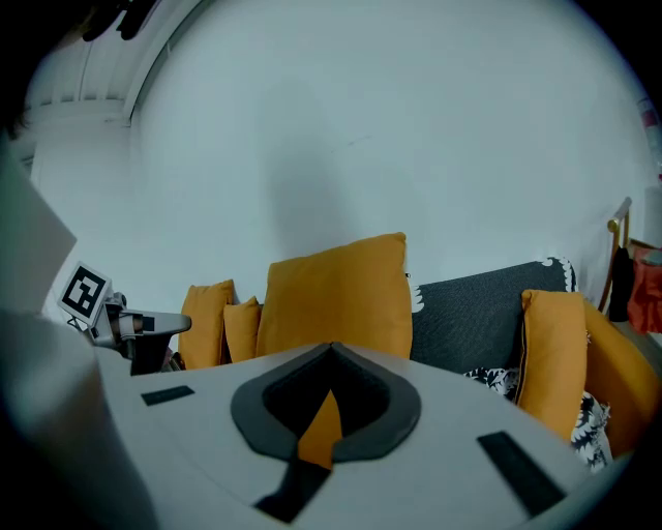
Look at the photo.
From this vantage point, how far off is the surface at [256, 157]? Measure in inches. 14.9in.
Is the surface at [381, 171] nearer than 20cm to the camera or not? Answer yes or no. No.
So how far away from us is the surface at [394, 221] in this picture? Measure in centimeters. It's roughly 32.9cm from the lens.
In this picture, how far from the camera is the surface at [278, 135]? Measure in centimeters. Somewhere near 33.6cm.
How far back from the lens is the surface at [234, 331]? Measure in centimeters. That's 44.1cm.
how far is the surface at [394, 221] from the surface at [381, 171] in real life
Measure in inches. About 4.5in apart.
